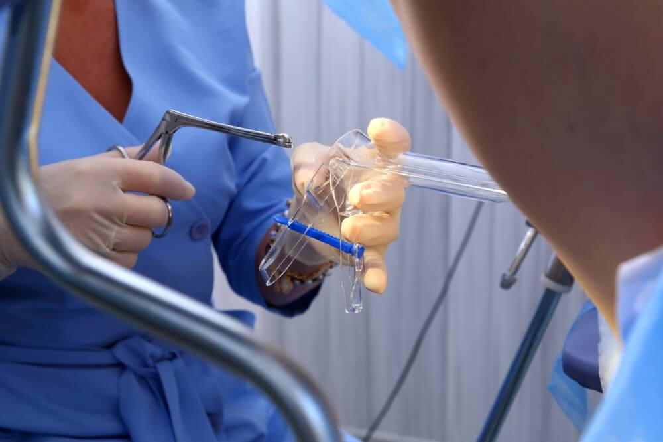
<question>What is the maximum extent of the blue lever on speculum at (321,236)? Roughly is fine. Answer in a sentence.</question>
<answer>I make the blue lever on speculum at (321,236) about 9 centimeters.</answer>
<question>What does the clear plastic speculum at (337,206) measure lengthwise? Roughly is fine. Answer in a sentence.</question>
<answer>It's about 22 centimeters long.</answer>
<question>Edge to edge, how wide is the blue lever on speculum at (321,236)? Roughly is fine. Tell me briefly.</question>
<answer>About 1 centimeter across.</answer>
<question>the latex glove at (364,199), width
Roughly is fine. Tell me briefly.</question>
<answer>The latex glove at (364,199): about 10 centimeters.</answer>
<question>Please work out how wide the metal surgical forceps at (191,121) is. Roughly is fine. Tell me briefly.</question>
<answer>Probably around 11 centimeters.</answer>
<question>I need the actual distance from the latex glove at (364,199) to the clear plastic speculum at (337,206), not the on-screen one. Roughly is fine. Tell me briefly.</question>
<answer>Best guess: 7 centimeters.</answer>
